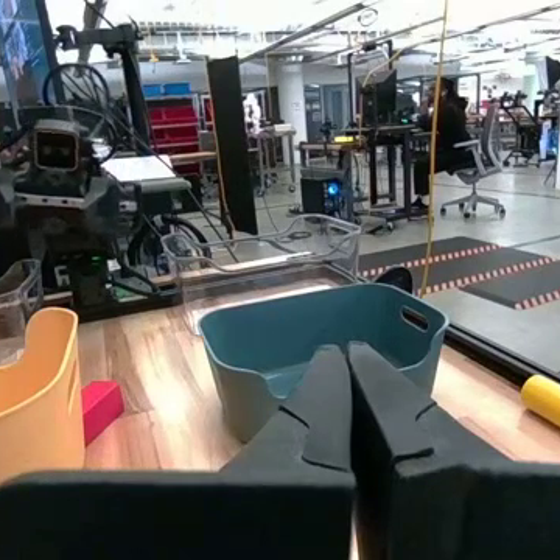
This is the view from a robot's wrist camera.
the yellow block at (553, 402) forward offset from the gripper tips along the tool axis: 9.6 inches
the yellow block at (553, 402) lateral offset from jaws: 7.8 inches to the right
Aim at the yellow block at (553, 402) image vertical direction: down
